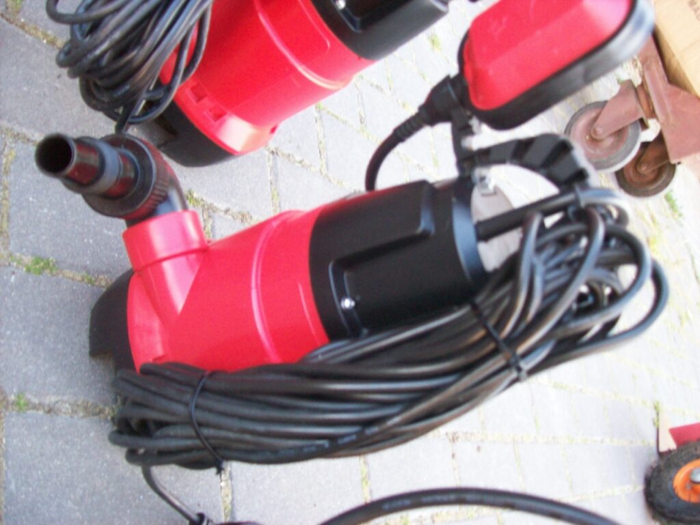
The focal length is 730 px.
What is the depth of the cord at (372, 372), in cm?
47.8
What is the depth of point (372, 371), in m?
0.438
